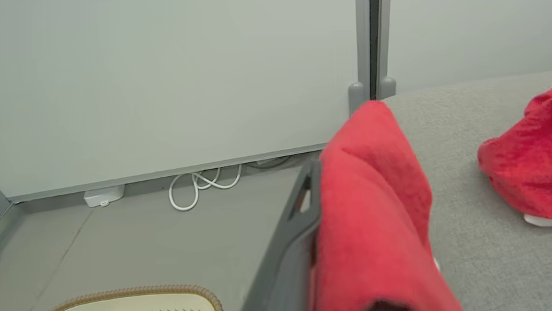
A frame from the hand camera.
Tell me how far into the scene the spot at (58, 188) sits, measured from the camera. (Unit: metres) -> It's roughly 0.910 metres from the lens.
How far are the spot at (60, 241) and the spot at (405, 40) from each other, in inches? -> Roughly 37.8 inches in a straight line.
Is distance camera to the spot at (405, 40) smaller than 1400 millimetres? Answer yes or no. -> yes
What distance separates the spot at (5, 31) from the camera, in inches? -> I'd estimate 26.7 inches.
